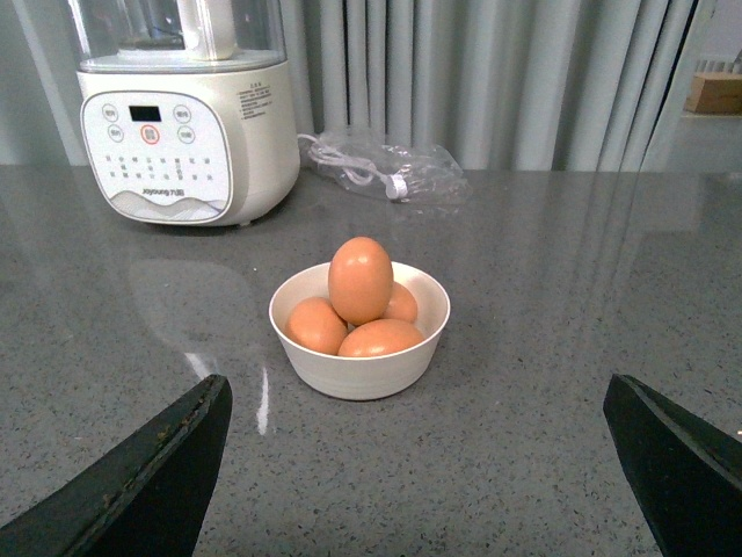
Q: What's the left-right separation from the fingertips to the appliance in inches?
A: 7.2 inches left
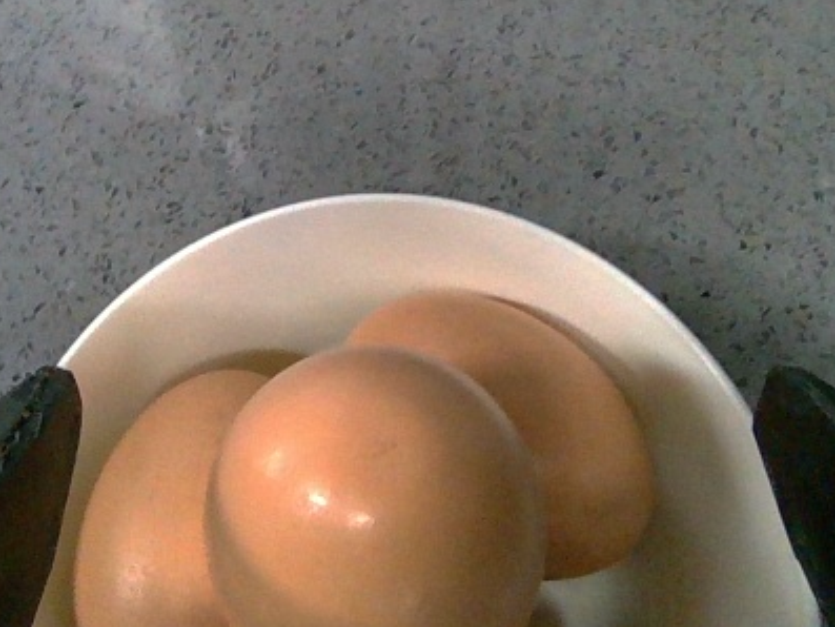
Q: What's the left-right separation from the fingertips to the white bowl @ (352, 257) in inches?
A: 0.2 inches left
